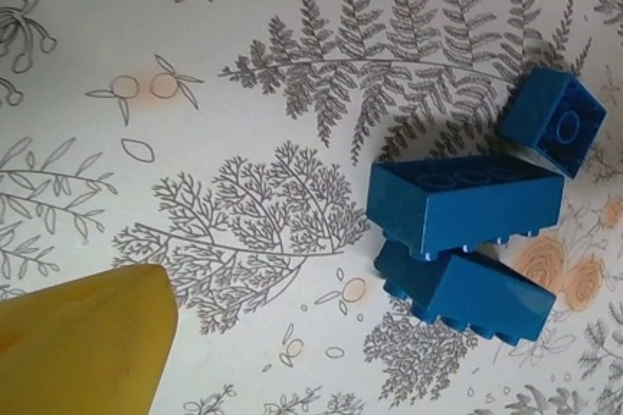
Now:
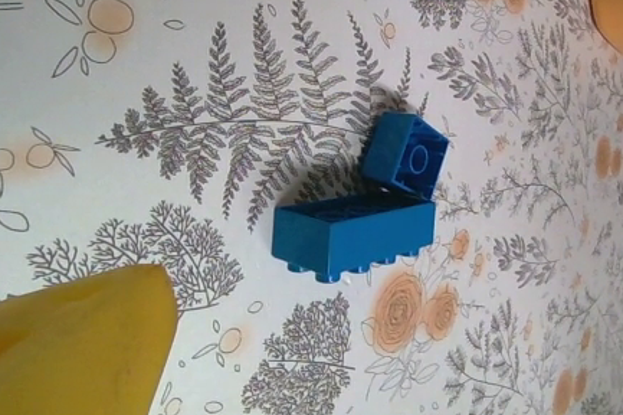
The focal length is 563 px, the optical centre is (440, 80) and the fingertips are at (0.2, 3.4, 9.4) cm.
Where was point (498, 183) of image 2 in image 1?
out of view
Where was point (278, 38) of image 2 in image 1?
out of view
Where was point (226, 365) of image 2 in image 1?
[349, 313]
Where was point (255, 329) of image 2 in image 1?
[380, 281]
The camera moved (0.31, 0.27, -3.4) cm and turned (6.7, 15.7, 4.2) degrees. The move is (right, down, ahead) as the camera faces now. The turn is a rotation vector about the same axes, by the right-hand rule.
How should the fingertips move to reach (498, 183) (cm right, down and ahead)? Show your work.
In image 1: out of view, so can't triangulate
Depth ≈ 35.9 cm
Right of the camera = (x - centre x) × depth / focal length = (498 - 440) × 35.9 / 563 = 3.7 cm
Down from the camera = (y - centre y) × depth / focal length = (183 - 80) × 35.9 / 563 = 6.6 cm
Offset = (right, down, depth) - fingertips = (3.7, 6.6, 35.9) - (0.2, 3.4, 9.4) = (3.5, 3.2, 26.5) cm
Between the fingers? no
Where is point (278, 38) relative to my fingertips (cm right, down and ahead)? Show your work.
In image 1: out of view, so can't triangulate
Depth ≈ 21.5 cm
Right of the camera = (x - centre x) × depth / focal length = (278 - 440) × 21.5 / 563 = -6.2 cm
Down from the camera = (y - centre y) × depth / focal length = (38 - 80) × 21.5 / 563 = -1.6 cm
Offset = (right, down, depth) - fingertips = (-6.2, -1.6, 21.5) - (0.2, 3.4, 9.4) = (-6.4, -5.0, 12.1) cm
Between the fingers? no
